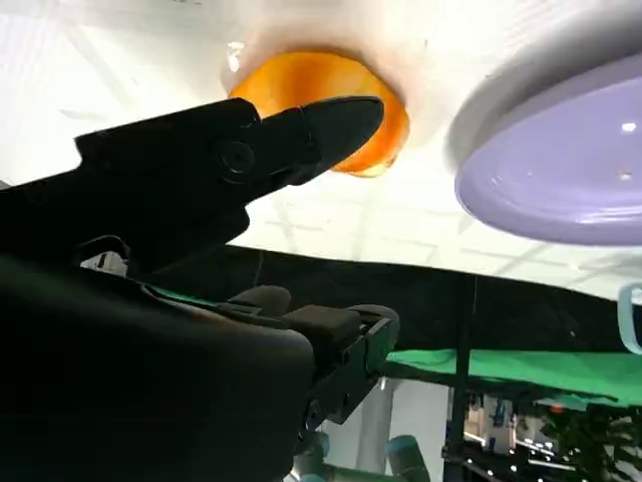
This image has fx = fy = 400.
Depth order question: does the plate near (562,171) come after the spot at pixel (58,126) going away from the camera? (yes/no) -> No
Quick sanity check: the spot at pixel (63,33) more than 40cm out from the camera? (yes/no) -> No
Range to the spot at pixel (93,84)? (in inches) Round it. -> 10in.
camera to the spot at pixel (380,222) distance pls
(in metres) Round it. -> Estimated at 0.38m.
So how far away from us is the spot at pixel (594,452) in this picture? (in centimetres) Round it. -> The spot at pixel (594,452) sits about 312cm away.
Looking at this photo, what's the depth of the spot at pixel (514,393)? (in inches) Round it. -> It's 46in away.
